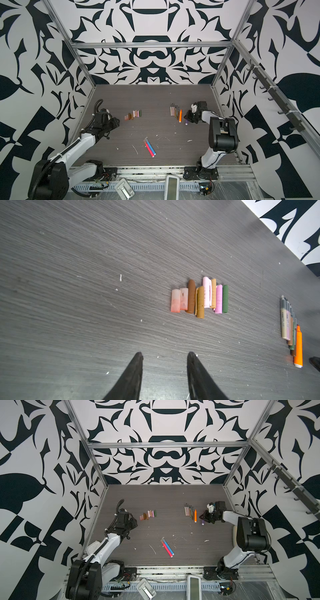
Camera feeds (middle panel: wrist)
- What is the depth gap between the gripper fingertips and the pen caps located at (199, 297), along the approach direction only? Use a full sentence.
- Moving straight along its axis, the tool tip reaches the level of the pen caps located at (199, 297) after 0.126 m.
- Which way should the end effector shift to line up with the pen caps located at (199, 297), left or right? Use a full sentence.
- The pen caps located at (199, 297) lies to the gripper's right.
